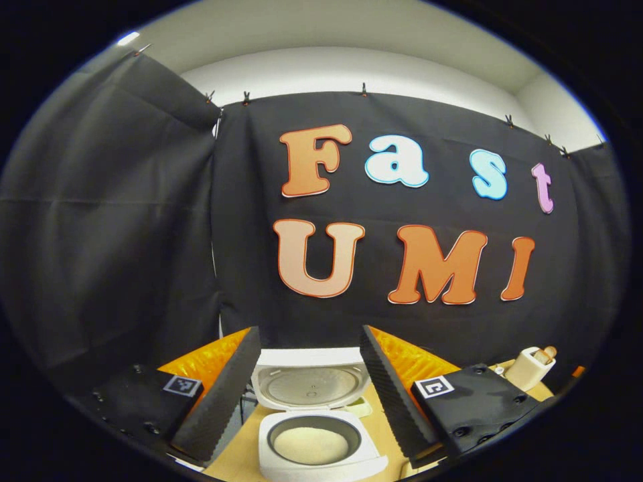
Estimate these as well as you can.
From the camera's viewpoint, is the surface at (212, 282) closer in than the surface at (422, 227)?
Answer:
No.
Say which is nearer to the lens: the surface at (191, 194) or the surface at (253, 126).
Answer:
surface at (191, 194)
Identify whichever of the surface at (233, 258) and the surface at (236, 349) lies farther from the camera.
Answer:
surface at (233, 258)
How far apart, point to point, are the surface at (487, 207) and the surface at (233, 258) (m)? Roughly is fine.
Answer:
1.08
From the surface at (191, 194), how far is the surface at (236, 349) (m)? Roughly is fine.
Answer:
0.80
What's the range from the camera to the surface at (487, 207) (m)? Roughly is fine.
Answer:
0.65
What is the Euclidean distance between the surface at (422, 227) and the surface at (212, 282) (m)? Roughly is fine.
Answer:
0.89
